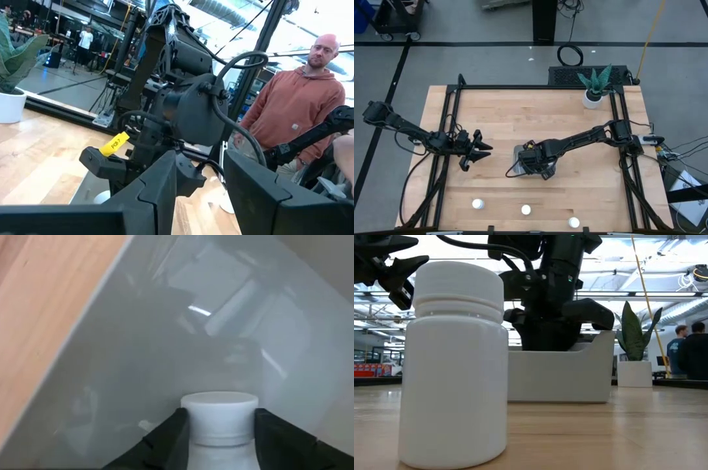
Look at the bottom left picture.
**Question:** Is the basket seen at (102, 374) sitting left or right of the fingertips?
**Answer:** Left, as far as I can tell.

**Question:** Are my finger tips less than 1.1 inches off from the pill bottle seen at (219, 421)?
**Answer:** yes

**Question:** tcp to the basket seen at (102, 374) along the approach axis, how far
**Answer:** About 17 millimeters.

